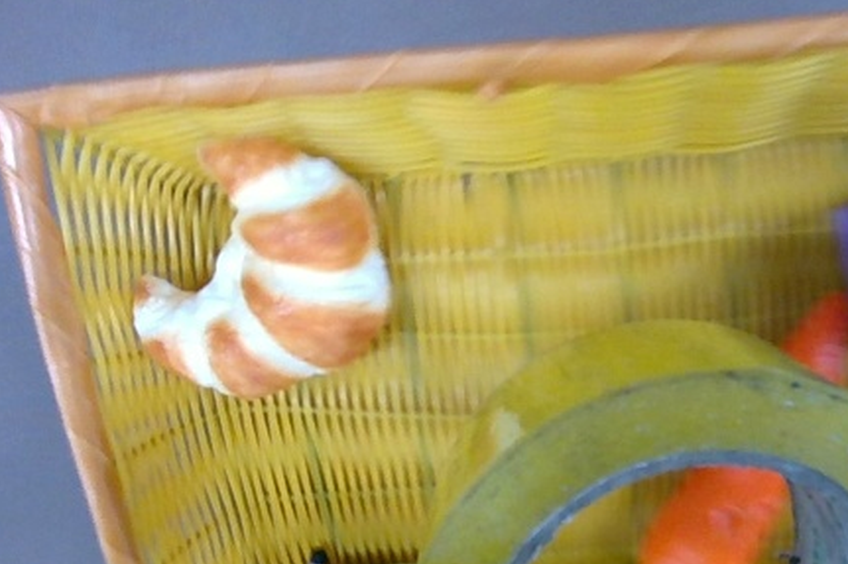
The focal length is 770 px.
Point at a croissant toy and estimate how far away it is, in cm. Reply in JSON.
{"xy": [268, 285], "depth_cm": 26.8}
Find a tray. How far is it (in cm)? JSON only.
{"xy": [63, 331], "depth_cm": 26.3}
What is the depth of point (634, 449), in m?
0.132
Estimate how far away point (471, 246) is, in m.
0.312
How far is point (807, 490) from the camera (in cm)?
18.5
